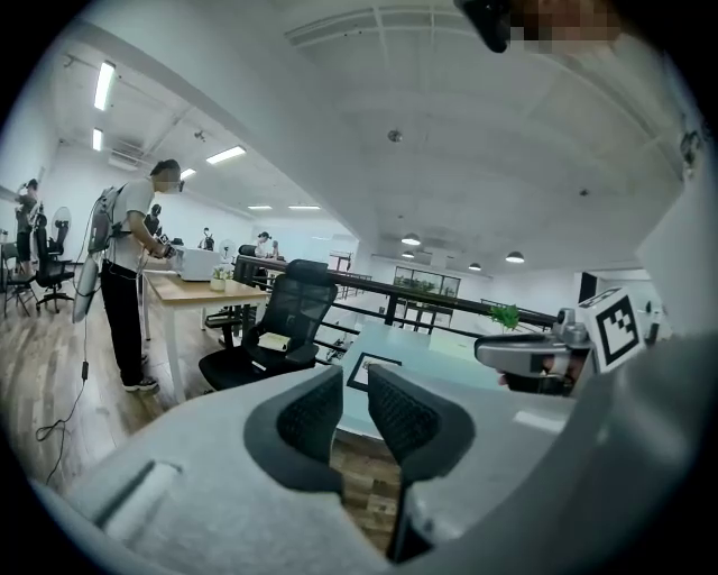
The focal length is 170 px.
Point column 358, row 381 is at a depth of 42.6 cm.
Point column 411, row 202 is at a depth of 425.2 cm.
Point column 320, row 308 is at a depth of 111.6 cm.
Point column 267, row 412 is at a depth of 5.4 cm.
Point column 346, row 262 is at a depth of 565.6 cm.
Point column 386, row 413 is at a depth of 8.1 cm.
